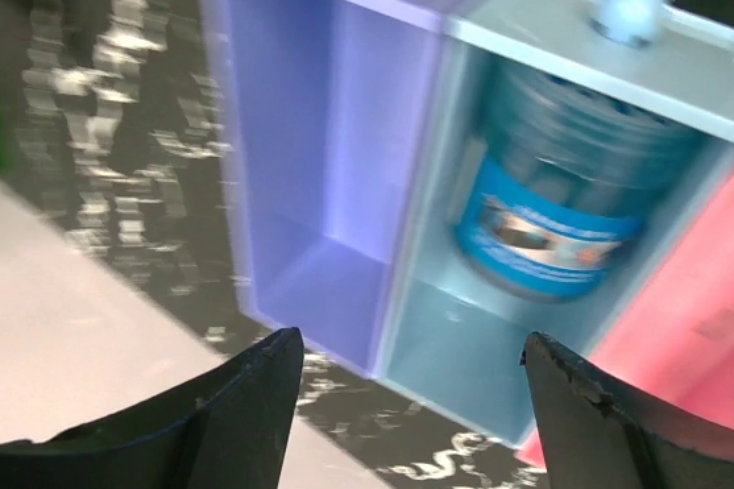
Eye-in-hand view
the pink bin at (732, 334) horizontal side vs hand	Right.
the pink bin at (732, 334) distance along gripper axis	5.0 centimeters.
